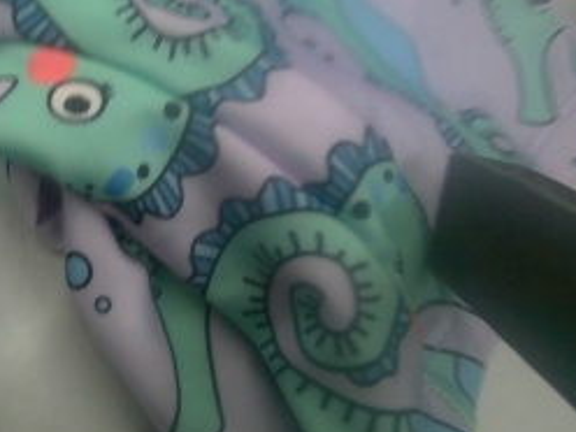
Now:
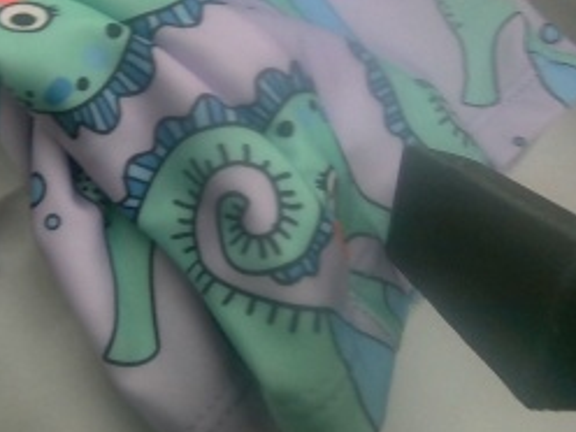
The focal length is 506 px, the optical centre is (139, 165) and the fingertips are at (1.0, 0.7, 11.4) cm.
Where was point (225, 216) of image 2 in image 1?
[299, 303]
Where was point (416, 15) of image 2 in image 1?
[470, 27]
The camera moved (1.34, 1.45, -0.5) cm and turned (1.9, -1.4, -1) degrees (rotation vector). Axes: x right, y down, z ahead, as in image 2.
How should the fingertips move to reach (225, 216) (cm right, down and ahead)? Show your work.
Match in image 1: (299, 303)
Lens distortion: small
Corrected for the turn = (299, 303) rotated by (-1.9, 1.4, 1) degrees = (312, 325)
Disparity in y = 325 − 216 = 109 px
Pixels from centre = 325 − 165 = 160 px
Depth = (focal length × move down − pixels from centre × move ahead) / disparity = (506 × 1.45 − 160 × (-0.5)) / 109 = (733.7 − (-80)) / 109 = 813.7 / 109 = 7.5 cm
Right of the camera = (x − centre x) × depth / focal length = (225 − 139) × 7.5 / 506 = 1.3 cm
Down from the camera = (y − centre y) × depth / focal length = (216 − 165) × 7.5 / 506 = 0.8 cm
Offset = (right, down, depth) − fingertips = (1.3, 0.8, 7.5) − (1.0, 0.7, 11.4) = (0.3, 0.1, -3.9) cm
Would closing now pinch that exact spot? maybe
